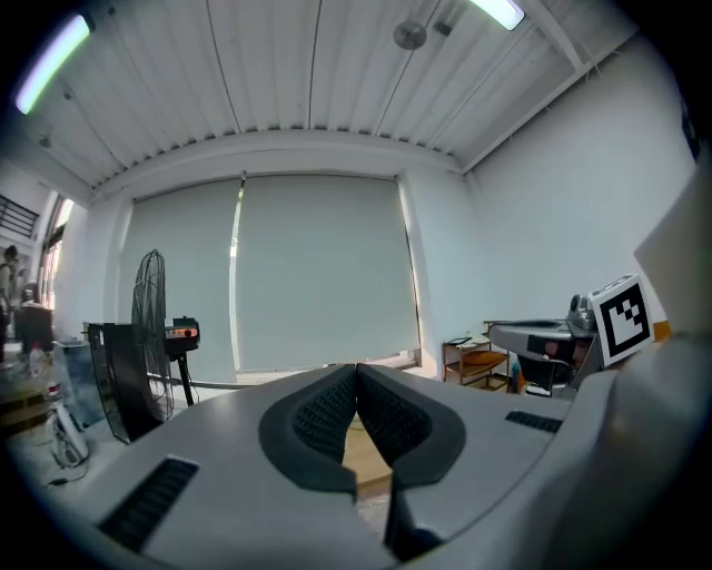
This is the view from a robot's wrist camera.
> what depth is the spot at pixel x=439, y=276 at
1: 5.3m
2: 2.5m
3: 1.7m
4: 3.6m
3: 1.7m
> So how far away from us is the spot at pixel x=426, y=326 in this picture?
1: 0.8m
2: 1.7m
3: 1.2m
2: 1.7m
> distance the spot at pixel x=344, y=137 and the spot at pixel x=320, y=180
1: 1.0m
2: 0.6m
3: 2.7m
4: 1.6m
2: 0.6m
> How far away from the viewer does the spot at pixel x=344, y=137 sit?
1: 1.6m
2: 0.8m
3: 0.4m
4: 0.2m
1: 1.6m
> Which object lies further away from the lens, the spot at pixel x=290, y=287 or the spot at pixel x=320, y=180?
1: the spot at pixel x=290, y=287
2: the spot at pixel x=320, y=180
2: the spot at pixel x=320, y=180
> What's nearer the camera in this picture, the spot at pixel x=457, y=150 or the spot at pixel x=336, y=333?
1: the spot at pixel x=336, y=333
2: the spot at pixel x=457, y=150
1: the spot at pixel x=336, y=333
